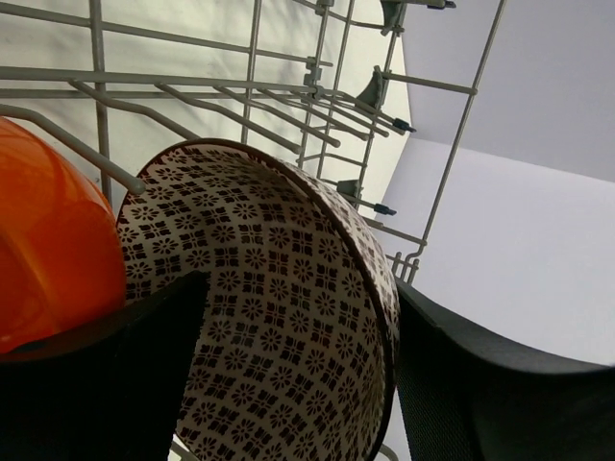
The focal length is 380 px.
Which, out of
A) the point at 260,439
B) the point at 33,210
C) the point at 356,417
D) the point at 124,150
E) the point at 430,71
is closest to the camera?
the point at 33,210

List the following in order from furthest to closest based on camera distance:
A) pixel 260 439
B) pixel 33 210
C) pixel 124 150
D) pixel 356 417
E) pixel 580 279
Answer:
pixel 580 279 → pixel 124 150 → pixel 260 439 → pixel 356 417 → pixel 33 210

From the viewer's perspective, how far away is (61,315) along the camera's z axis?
0.092 meters

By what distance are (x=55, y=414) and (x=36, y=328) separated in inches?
1.46

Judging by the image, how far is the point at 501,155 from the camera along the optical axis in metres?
0.762

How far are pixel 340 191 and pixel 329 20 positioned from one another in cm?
17.1

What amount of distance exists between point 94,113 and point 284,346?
16.0cm

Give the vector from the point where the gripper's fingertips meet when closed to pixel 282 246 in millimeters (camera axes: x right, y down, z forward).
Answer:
(-4, -12, 9)

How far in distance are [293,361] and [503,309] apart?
67.1 cm

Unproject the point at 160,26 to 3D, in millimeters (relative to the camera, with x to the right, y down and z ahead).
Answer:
(-85, -120, 217)

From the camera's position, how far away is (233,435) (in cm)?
15.2

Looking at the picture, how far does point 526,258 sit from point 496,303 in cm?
10.4

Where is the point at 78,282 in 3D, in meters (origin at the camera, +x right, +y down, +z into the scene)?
(-0.059, 0.013, 0.097)

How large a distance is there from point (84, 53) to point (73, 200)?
0.129m

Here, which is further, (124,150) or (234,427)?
(124,150)

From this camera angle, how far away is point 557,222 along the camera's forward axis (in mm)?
720

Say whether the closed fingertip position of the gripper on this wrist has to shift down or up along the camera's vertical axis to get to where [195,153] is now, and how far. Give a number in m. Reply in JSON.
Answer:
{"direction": "up", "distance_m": 0.045}

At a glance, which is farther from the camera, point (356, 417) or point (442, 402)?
point (356, 417)

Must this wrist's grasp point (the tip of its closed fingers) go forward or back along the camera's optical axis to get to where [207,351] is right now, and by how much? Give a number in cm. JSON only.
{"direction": "forward", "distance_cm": 1.9}

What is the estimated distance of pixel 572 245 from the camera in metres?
0.701

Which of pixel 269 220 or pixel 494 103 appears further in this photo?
pixel 494 103

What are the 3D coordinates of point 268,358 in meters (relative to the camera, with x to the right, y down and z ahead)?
(-0.016, 0.055, 0.164)

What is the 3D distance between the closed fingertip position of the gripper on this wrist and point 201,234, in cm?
4.4

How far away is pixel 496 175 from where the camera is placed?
2.563 feet

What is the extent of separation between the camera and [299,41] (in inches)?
13.22

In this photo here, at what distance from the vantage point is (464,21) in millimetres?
503

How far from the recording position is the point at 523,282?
0.708 meters
